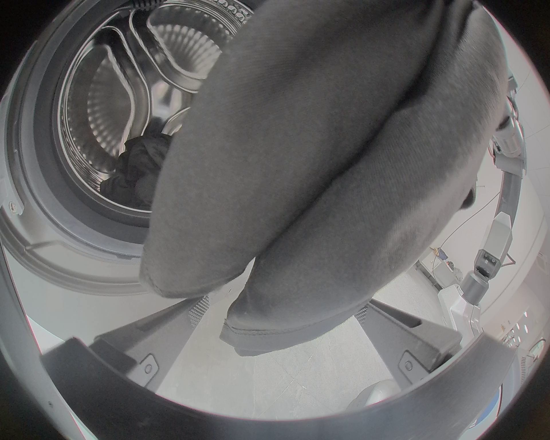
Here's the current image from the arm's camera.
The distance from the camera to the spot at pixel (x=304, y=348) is 0.398 m.
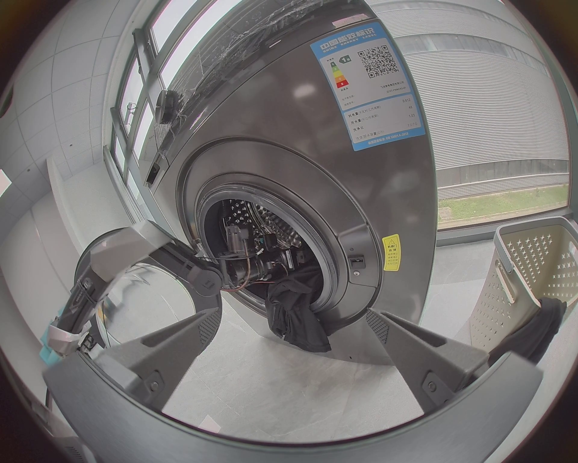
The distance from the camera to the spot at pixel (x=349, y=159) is 0.133 m.
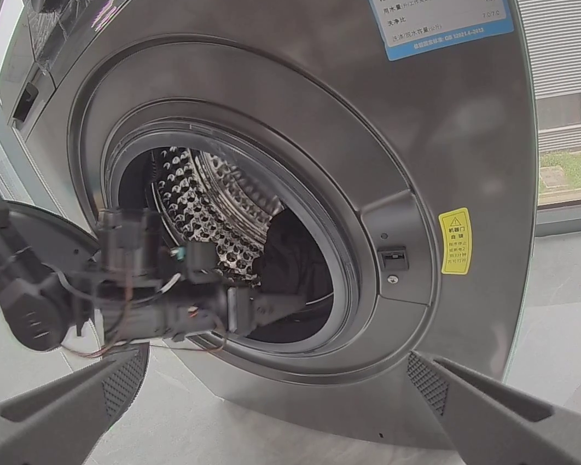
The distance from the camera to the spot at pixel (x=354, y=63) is 0.136 m.
